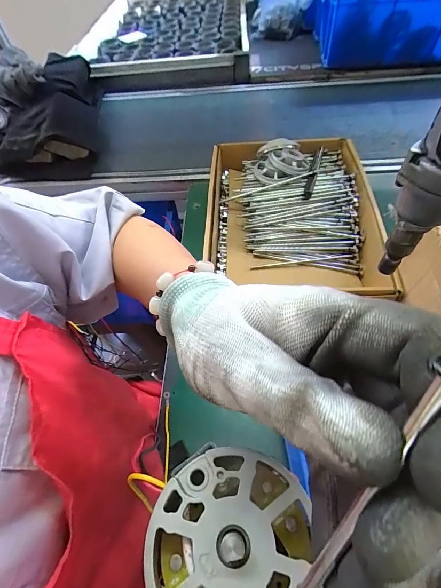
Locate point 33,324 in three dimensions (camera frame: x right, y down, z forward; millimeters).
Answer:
(-133, 22, 214)

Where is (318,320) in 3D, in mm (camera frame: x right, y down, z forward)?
(34, 9, 103)

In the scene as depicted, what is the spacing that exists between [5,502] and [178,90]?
113.9 cm

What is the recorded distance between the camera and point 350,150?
0.572 metres

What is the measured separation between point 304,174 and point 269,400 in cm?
51.0

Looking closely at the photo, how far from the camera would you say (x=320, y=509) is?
113mm

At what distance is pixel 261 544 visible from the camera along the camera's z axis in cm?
13.5

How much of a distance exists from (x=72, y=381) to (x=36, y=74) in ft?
3.045

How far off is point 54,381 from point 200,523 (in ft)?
0.432

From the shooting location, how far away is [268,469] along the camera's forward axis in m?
0.166

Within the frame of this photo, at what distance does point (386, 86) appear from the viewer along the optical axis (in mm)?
975

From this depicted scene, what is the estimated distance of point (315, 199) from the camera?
0.517m

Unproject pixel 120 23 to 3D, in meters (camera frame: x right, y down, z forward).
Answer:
(-0.500, -1.358, 1.506)

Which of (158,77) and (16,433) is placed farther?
(158,77)

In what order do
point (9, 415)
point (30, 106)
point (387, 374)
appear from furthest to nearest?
point (30, 106) → point (9, 415) → point (387, 374)

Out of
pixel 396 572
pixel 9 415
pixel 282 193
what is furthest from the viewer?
pixel 282 193

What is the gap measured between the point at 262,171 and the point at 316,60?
2.541 feet

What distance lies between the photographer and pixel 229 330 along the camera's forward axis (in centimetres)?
11.5

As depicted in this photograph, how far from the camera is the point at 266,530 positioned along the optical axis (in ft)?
0.450

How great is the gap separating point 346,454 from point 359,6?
1.200 metres

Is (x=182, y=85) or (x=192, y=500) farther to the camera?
(x=182, y=85)

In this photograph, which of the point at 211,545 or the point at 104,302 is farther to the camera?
the point at 104,302

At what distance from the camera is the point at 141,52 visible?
1190 millimetres
